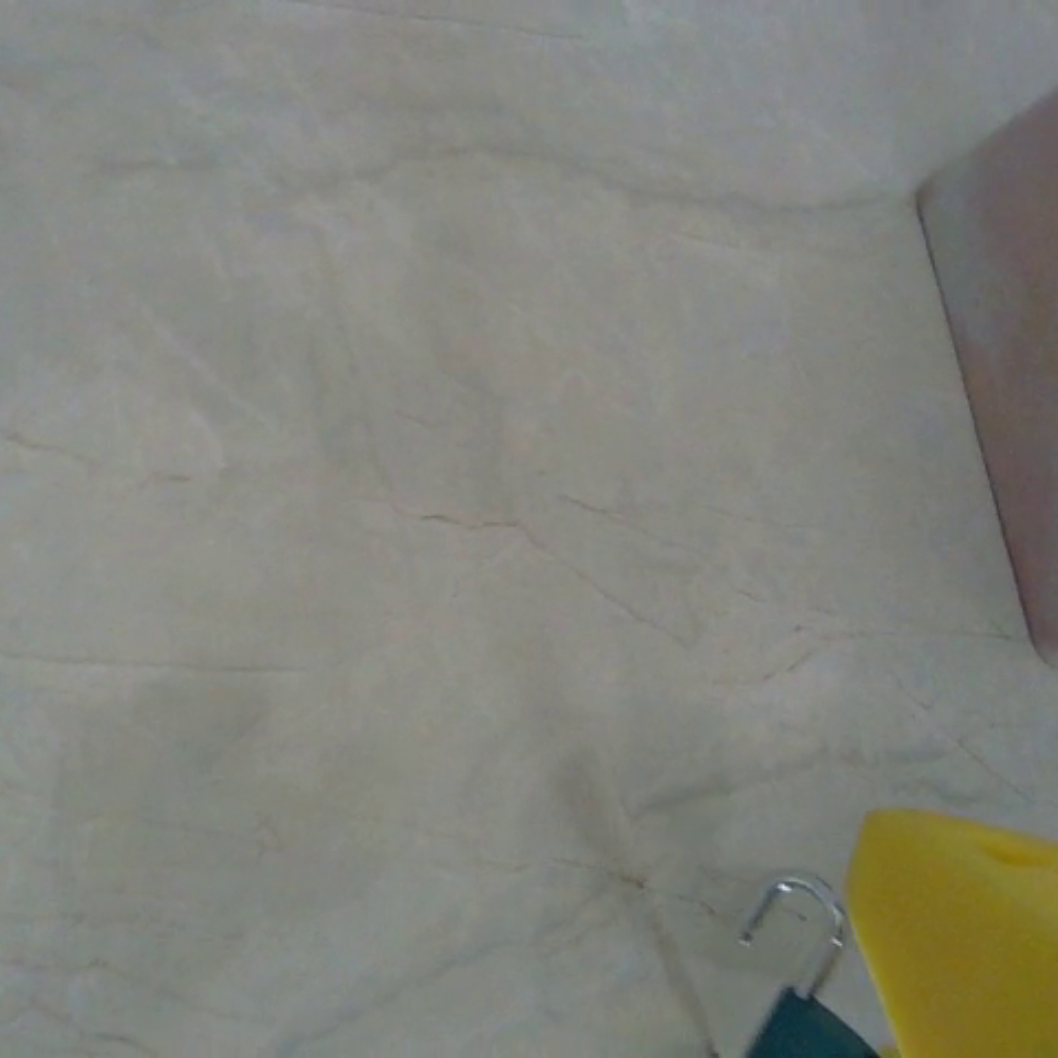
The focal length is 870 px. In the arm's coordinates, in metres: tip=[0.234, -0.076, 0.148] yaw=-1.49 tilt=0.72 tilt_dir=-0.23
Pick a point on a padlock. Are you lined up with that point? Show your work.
Padlock: at (799, 1019)
Where the gripper would land if lowered vertically: (277, 785)
Error right in the picture ≈ 0.111 m
Error up in the picture ≈ -0.051 m
Picture right, in the arm's axes = (cos(yaw), sin(yaw)) = (cos(-1.49), sin(-1.49)) = (0.081, -0.997)
Picture up, in the arm's axes = (-sin(yaw), cos(yaw)) = (0.997, 0.081)
Move = error right · picture right + error up · picture up = 0.111 · (0.081, -0.997) + (-0.051) · (0.997, 0.081) = (-0.042, -0.115) m
Target = tip + move = (0.234, -0.076) + (-0.042, -0.115) = (0.192, -0.191) m
Distance to move = √((-0.042)² + (-0.115)²) = 0.122 m
Lined up (within 0.02 m)? 0.122 ≥ 0.02, so no
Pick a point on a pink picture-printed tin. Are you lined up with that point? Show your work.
Pink picture-printed tin: at (1023, 219)
Where the gripper would land if lowered vertically: (277, 785)
Error right in the picture ≈ 0.218 m
Error up in the picture ≈ 0.163 m
Picture right, in the arm's axes = (cos(yaw), sin(yaw)) = (cos(-1.49), sin(-1.49)) = (0.081, -0.997)
Picture up, in the arm's axes = (-sin(yaw), cos(yaw)) = (0.997, 0.081)
Move = error right · picture right + error up · picture up = 0.218 · (0.081, -0.997) + 0.163 · (0.997, 0.081) = (0.180, -0.204) m
Target = tip + move = (0.234, -0.076) + (0.180, -0.204) = (0.414, -0.280) m
Distance to move = √(0.180² + (-0.204)²) = 0.272 m
Lined up (within 0.02 m)? 0.272 ≥ 0.02, so no
